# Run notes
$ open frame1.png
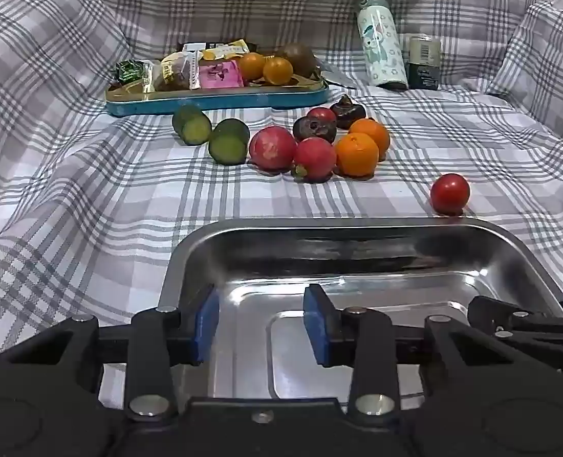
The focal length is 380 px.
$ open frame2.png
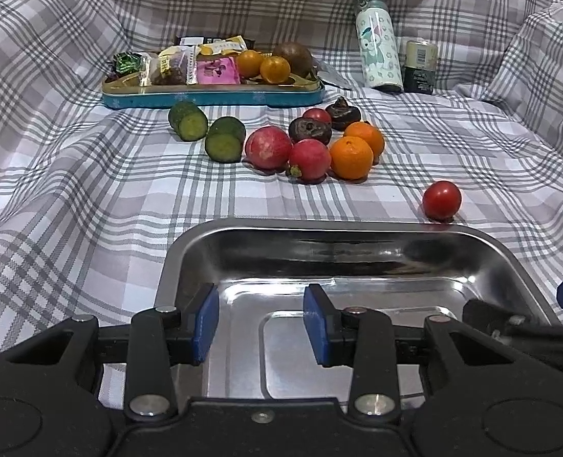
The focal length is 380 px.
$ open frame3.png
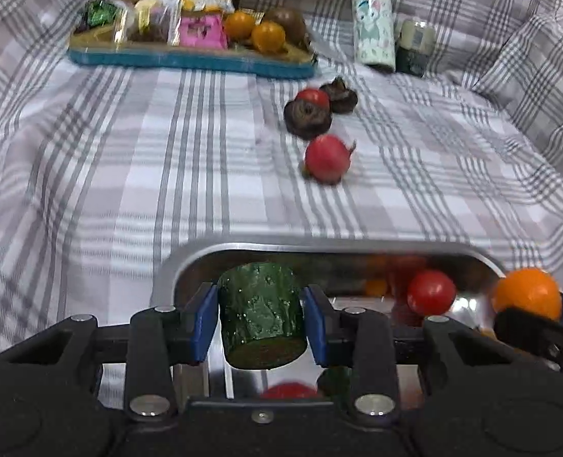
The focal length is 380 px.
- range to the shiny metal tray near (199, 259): 8 inches.
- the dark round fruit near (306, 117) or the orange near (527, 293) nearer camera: The orange.
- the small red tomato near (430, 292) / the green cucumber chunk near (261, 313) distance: 6 inches.
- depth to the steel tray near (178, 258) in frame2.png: 9 inches.
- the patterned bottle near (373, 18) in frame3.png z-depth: 20 inches.
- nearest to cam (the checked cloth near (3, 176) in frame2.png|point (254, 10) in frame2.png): The checked cloth near (3, 176) in frame2.png.
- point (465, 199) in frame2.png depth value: 13 inches.
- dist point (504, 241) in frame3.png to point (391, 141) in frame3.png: 6 inches.
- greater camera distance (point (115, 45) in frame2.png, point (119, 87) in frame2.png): Point (115, 45) in frame2.png.
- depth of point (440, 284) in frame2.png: 11 inches.
